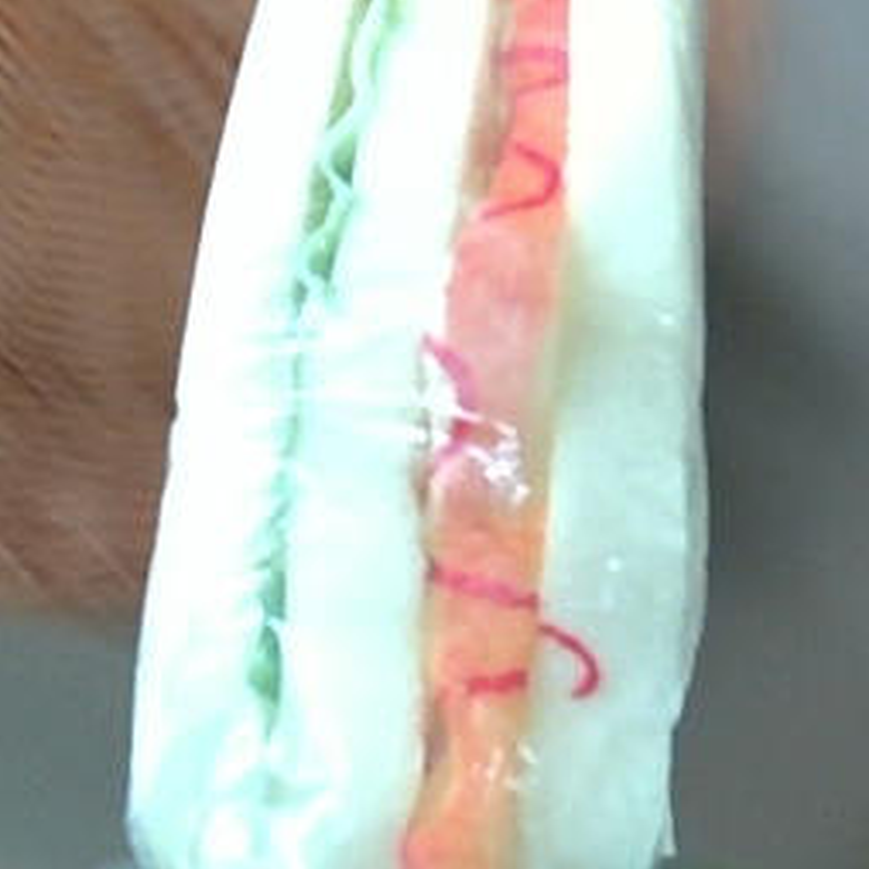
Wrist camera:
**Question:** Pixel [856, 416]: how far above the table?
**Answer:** 0 cm

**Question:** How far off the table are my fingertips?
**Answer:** 16 cm

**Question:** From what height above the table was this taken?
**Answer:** 30 cm

